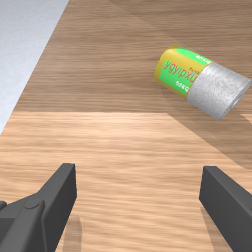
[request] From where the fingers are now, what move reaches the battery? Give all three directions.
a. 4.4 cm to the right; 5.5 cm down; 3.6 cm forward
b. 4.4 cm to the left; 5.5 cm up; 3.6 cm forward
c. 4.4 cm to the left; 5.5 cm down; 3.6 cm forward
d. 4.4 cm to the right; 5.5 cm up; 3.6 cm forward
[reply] d. 4.4 cm to the right; 5.5 cm up; 3.6 cm forward
